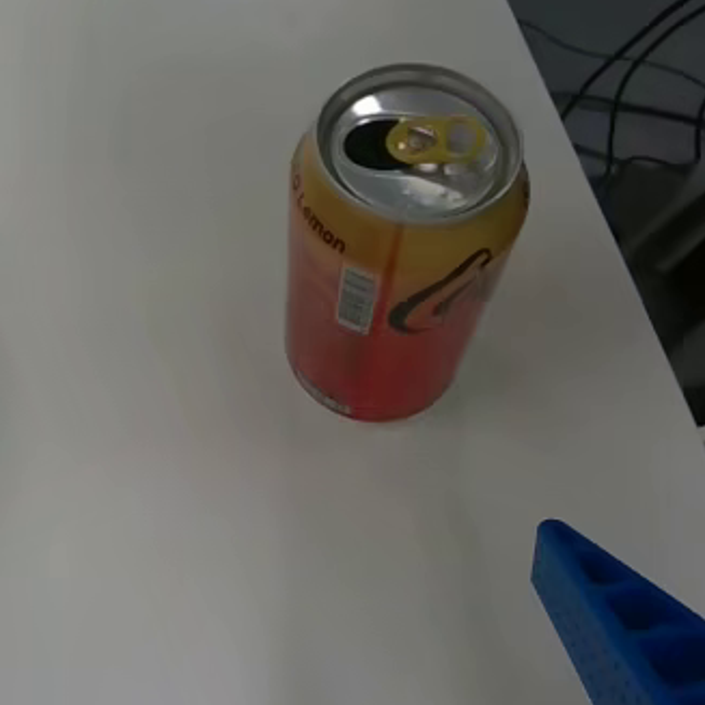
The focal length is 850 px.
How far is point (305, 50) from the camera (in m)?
0.418
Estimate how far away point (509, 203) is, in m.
0.221
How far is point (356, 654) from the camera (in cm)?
27.7
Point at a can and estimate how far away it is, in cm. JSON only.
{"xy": [397, 212], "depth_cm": 21.6}
